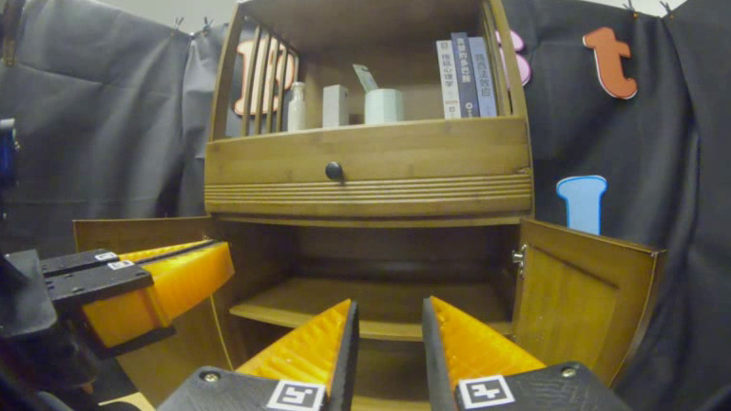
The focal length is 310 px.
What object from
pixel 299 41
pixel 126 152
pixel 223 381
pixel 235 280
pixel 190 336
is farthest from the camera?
pixel 299 41

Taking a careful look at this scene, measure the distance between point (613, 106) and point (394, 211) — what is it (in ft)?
2.573

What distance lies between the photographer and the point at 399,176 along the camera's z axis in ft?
1.326

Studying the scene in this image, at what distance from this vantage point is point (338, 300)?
60.3cm

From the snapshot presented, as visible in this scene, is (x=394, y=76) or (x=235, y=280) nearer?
(x=235, y=280)

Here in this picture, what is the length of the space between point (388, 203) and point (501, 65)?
0.373 meters

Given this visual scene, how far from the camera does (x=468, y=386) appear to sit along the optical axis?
0.069 m

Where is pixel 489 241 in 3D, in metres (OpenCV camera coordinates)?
(0.291, 0.103, 0.678)

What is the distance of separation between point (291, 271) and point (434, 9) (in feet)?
2.790

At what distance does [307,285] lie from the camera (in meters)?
0.692

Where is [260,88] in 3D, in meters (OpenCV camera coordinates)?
(-0.273, -0.331, 0.694)

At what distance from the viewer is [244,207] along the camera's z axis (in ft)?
1.531

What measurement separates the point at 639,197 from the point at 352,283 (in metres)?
0.843

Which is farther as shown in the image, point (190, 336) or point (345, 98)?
point (345, 98)

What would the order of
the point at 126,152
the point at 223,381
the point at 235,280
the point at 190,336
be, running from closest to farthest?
the point at 223,381 < the point at 190,336 < the point at 235,280 < the point at 126,152

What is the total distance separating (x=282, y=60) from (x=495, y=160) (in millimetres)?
753

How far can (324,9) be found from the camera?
61.7 centimetres

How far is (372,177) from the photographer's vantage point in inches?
16.29

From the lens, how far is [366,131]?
418mm

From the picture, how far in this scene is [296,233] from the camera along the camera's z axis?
80.7cm

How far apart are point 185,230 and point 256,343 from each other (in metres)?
0.325

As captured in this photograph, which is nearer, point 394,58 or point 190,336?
point 190,336

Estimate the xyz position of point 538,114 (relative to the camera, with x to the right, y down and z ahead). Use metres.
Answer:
(0.475, -0.275, 0.704)
